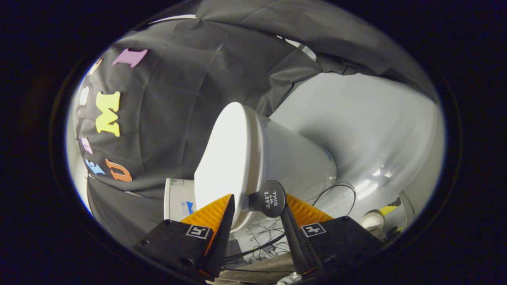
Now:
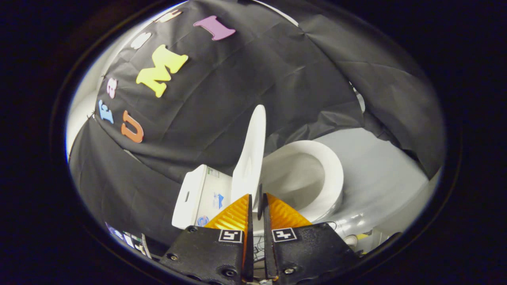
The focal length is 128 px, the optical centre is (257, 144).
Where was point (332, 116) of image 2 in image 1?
[282, 75]
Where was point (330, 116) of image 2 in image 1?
[281, 76]
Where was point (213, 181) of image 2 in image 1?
[179, 190]
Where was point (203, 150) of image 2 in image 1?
[181, 165]
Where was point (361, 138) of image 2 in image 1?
[327, 83]
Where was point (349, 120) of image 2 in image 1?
[303, 71]
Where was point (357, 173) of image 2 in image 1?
[336, 129]
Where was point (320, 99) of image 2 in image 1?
[258, 67]
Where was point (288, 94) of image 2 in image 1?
[223, 77]
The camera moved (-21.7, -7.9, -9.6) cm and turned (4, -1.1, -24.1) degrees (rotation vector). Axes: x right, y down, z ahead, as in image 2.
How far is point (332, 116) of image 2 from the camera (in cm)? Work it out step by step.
Match in image 1: (282, 75)
Lens distortion: too large to triangulate
Depth ≈ 77.7 cm
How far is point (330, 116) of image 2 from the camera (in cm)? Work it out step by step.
Match in image 1: (281, 76)
Lens distortion: too large to triangulate
Depth ≈ 78.3 cm
